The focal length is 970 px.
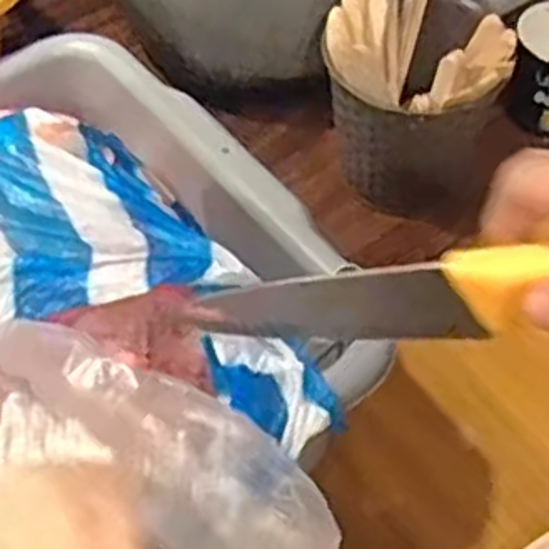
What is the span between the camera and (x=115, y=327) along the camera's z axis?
0.499 metres

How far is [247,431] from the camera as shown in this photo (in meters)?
0.398

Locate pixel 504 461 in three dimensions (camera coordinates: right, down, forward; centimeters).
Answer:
(15.1, 12.3, 65.3)

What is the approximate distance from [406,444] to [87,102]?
32.3cm

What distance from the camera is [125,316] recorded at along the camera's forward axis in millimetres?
499

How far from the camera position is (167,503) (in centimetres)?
33.4

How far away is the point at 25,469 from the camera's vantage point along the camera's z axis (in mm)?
341

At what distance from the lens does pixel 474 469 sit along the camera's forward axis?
65.0 cm

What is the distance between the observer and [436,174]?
81.1cm

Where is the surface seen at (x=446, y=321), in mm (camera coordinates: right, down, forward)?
(69, 18, 394)

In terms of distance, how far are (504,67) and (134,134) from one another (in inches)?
10.39

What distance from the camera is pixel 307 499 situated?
0.370 m

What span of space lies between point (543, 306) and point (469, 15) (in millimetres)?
454

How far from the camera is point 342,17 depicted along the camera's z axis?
700mm

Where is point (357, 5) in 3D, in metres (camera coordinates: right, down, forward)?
(0.061, -0.198, 0.706)

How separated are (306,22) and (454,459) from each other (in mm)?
352

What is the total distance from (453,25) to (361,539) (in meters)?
0.387

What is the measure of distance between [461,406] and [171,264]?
0.293 metres
